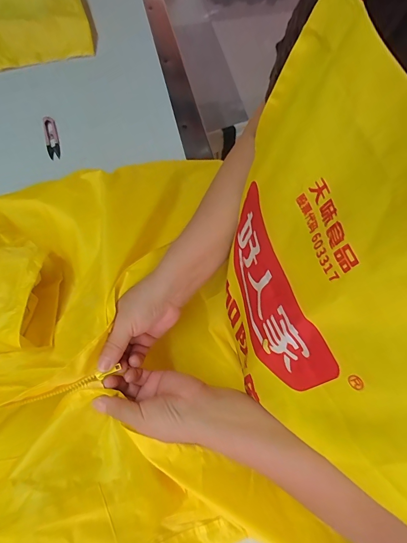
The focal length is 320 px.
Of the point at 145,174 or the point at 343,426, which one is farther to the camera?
the point at 145,174

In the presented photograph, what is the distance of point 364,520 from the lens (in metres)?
0.233

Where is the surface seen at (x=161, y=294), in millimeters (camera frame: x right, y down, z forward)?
(-44, 25, 318)

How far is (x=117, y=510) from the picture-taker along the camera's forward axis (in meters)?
0.262

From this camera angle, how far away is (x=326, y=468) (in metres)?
0.247

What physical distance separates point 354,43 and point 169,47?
2.994 ft

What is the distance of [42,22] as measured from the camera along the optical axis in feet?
2.260

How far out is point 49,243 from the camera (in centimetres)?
43.8

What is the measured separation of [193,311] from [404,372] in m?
0.282

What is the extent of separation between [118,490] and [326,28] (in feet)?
1.245

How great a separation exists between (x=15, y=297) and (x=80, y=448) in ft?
0.584

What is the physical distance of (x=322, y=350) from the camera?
20.6 centimetres

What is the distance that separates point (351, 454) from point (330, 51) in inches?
9.46

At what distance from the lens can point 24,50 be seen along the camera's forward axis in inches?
27.43

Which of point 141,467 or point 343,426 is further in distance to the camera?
point 141,467

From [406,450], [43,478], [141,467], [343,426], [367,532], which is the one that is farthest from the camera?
[141,467]

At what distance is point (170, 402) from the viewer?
287mm

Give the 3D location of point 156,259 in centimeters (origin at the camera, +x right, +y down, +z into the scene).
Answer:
(-5.5, -1.1, 36.0)

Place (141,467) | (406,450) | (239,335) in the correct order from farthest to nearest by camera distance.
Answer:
1. (239,335)
2. (141,467)
3. (406,450)

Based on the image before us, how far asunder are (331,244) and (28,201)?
396 millimetres

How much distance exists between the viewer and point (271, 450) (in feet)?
0.866

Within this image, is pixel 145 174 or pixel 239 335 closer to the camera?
pixel 239 335

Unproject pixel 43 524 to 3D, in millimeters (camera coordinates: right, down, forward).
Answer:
(-135, 214, 237)
